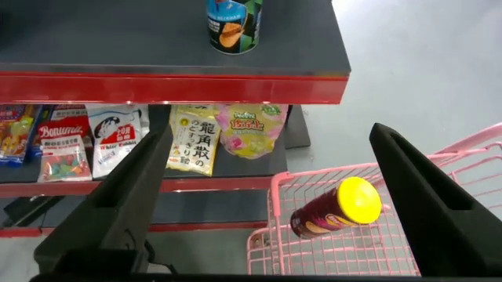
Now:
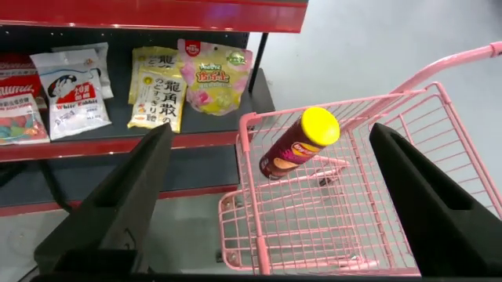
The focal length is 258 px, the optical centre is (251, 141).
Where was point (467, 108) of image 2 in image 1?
out of view
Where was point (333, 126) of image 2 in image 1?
[374, 201]
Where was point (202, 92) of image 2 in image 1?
[236, 138]
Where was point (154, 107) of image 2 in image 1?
[188, 150]
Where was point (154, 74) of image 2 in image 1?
[191, 116]
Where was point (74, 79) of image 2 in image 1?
[117, 121]
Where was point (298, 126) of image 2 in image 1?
[333, 197]
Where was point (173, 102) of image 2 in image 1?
[207, 144]
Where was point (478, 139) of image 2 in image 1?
out of view
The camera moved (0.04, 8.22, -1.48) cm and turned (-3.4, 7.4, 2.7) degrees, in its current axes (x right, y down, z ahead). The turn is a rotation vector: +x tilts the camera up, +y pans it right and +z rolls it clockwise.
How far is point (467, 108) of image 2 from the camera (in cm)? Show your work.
Same point in image 1: out of view, so can't triangulate
Depth ~ 168.3 cm
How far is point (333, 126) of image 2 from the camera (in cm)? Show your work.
Same point in image 1: (374, 201)
Lens distortion: small
Without the rotation = (374, 201) rotated by (3.4, -7.4, -2.7) degrees = (336, 178)
Parallax in y = 178 - 126 = 52 px
Pixels from centre = 178 - 141 = 37 px
Depth = (focal length * move down - pixels from centre * move ahead) / parallax = (258 * 8.22 - 37 * (-1.48)) / 52 = (2120.76 - (-54.76)) / 52 = 2175.52 / 52 = 41.8 cm
